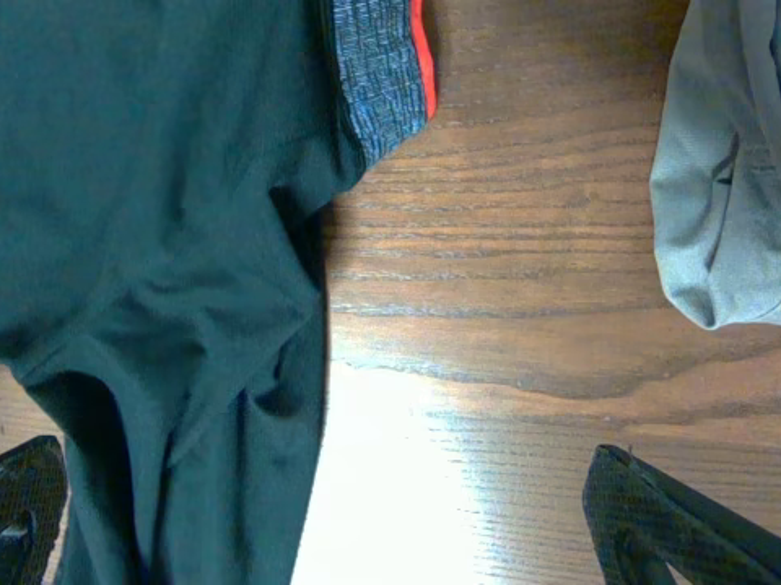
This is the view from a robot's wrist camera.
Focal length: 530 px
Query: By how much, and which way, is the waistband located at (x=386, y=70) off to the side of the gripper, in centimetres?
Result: 2.4 centimetres to the right
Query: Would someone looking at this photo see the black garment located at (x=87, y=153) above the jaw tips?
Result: Yes
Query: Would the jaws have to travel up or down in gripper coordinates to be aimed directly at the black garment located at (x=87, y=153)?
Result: Up
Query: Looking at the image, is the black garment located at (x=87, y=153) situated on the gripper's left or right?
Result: Left
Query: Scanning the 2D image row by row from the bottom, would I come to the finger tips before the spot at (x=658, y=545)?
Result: No
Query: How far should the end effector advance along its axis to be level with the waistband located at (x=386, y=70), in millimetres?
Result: About 162 millimetres
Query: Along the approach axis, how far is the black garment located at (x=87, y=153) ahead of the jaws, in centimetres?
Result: About 21.2 centimetres
